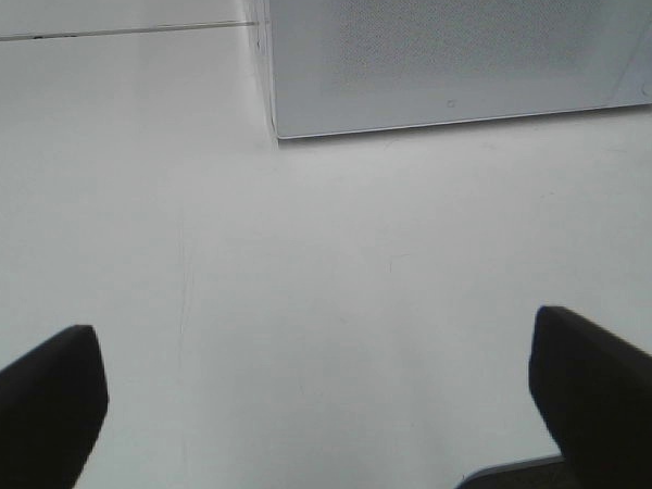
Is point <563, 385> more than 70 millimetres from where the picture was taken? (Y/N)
Y.

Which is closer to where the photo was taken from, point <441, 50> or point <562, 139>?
Point <441, 50>.

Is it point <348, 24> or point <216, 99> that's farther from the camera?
Point <216, 99>.

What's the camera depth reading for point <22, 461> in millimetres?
91 millimetres.

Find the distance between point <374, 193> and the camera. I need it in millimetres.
496 millimetres.

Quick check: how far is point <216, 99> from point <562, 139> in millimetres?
366 millimetres.

